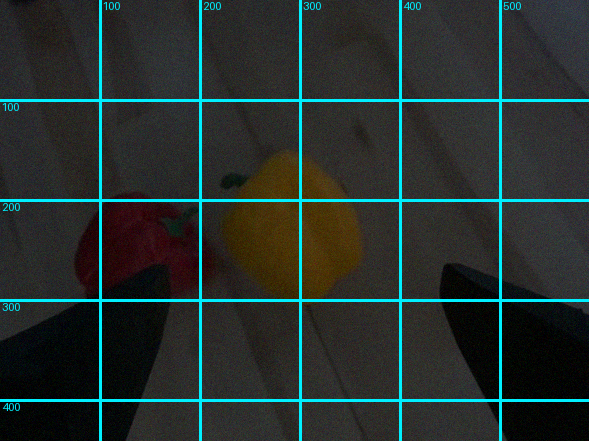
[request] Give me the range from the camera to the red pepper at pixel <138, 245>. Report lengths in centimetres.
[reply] 21.6 centimeters
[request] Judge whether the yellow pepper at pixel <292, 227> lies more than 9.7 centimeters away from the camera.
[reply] yes
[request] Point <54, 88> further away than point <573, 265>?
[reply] yes
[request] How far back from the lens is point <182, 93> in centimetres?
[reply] 30.1 centimeters
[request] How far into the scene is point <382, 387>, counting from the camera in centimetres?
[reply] 24.9 centimeters
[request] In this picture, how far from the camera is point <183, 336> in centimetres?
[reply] 26.4 centimeters
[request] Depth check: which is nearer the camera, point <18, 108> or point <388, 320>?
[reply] point <388, 320>
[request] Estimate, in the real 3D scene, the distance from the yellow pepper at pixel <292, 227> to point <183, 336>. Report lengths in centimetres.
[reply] 12.0 centimeters
